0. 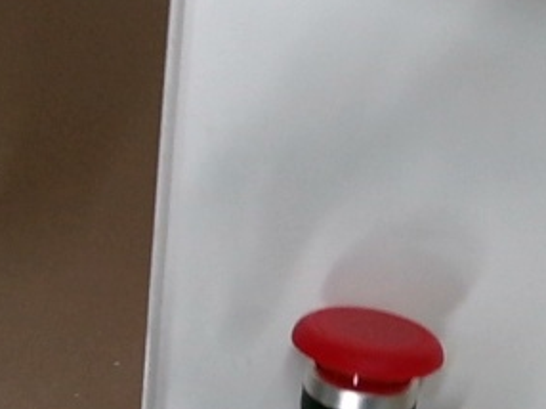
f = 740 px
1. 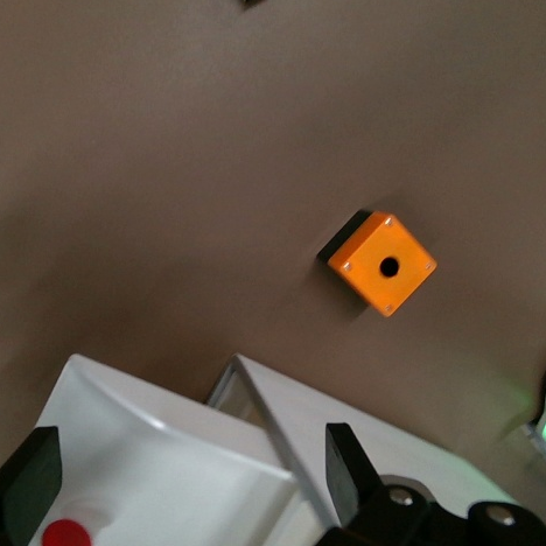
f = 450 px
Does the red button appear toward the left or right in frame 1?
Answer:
left
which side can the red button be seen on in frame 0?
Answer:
right
